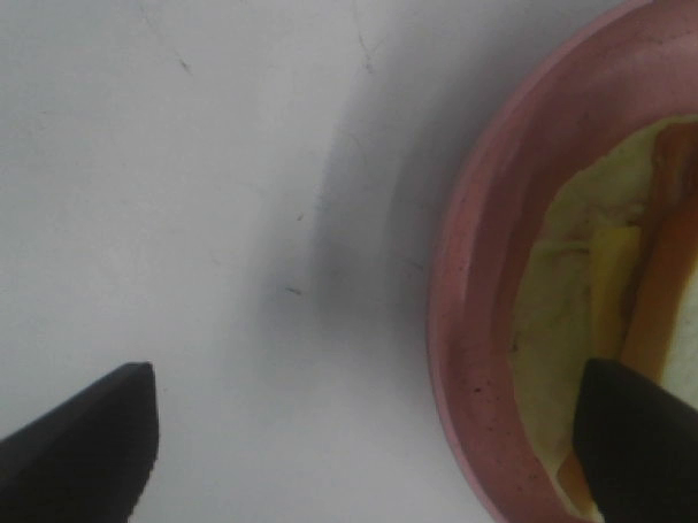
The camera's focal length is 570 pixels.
the sandwich at <575, 312> approach depth from the gripper tips:
6.5 cm
the pink plate at <460, 344> sideways distance from gripper:
3.4 cm to the right
left/right shift for the sandwich at <575, 312>:
6.8 cm to the right
forward distance from the fingertips along the gripper's pointing direction to the pink plate at <460, 344>:
7.4 cm
